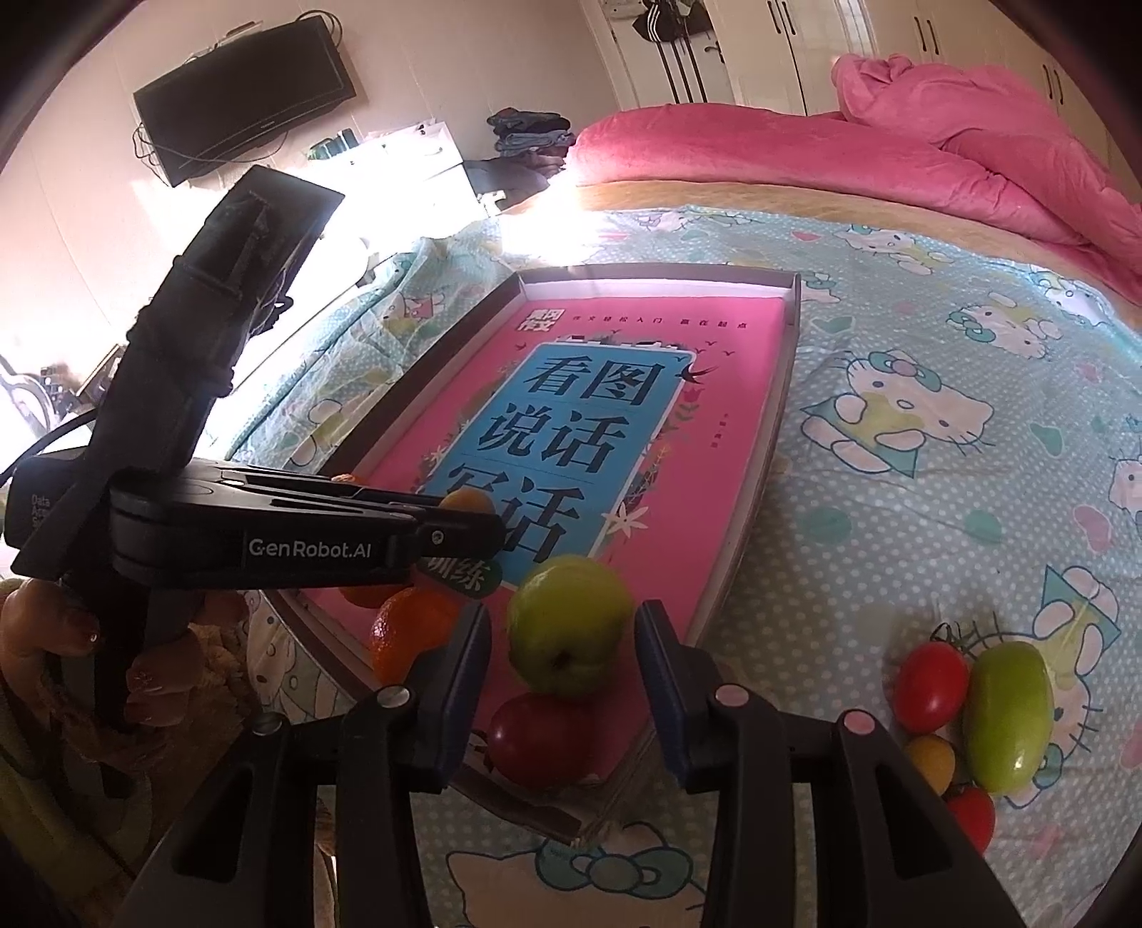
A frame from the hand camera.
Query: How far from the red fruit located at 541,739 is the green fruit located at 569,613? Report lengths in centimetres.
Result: about 3.9 cm
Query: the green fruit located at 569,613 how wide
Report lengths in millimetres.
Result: about 35 mm
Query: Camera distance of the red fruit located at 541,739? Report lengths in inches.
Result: about 4.5 in
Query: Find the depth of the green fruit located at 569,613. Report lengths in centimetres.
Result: about 12.2 cm
